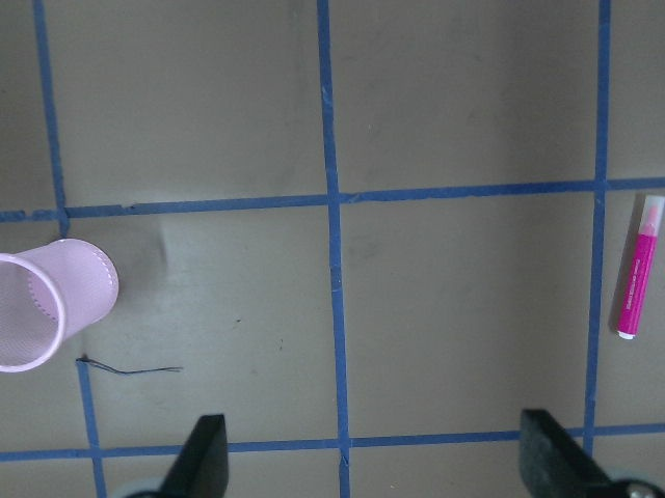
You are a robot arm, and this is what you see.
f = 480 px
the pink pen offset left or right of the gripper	right by 10.5 inches
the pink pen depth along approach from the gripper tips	10.9 inches
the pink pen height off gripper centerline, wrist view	up by 2.4 inches
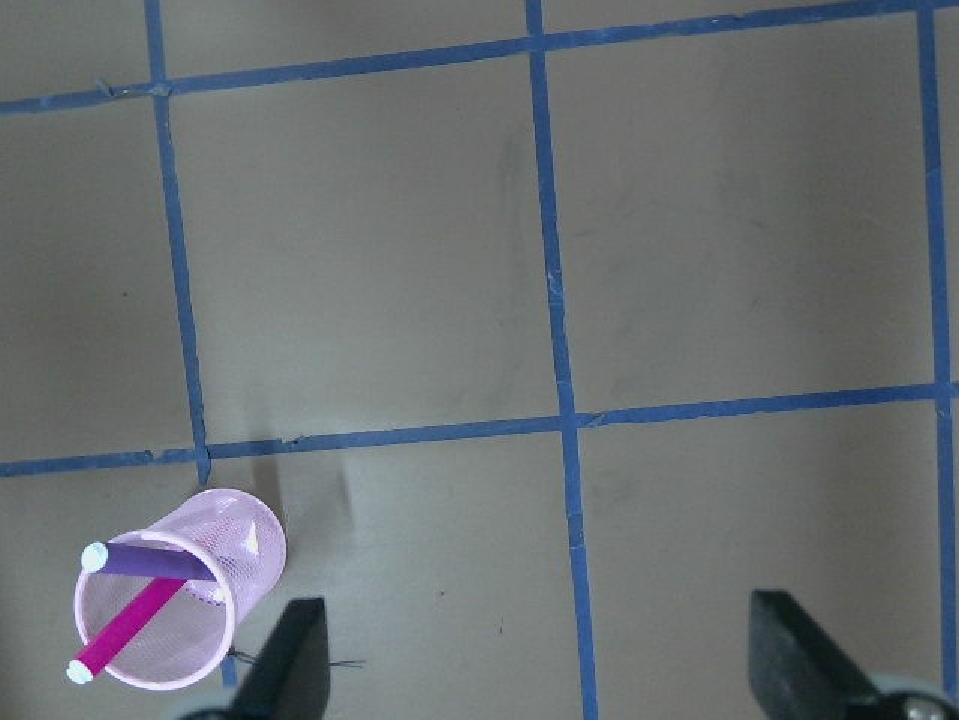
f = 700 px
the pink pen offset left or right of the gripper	left by 7.9 inches
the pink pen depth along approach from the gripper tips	8.9 inches
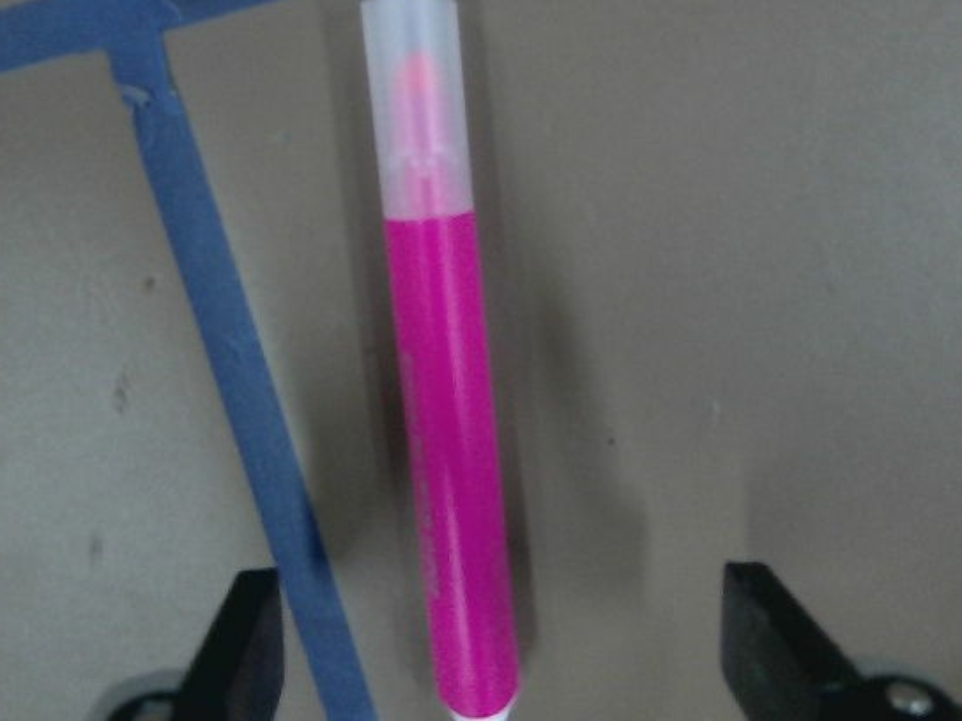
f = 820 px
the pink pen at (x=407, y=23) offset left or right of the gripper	left by 0.7 inches
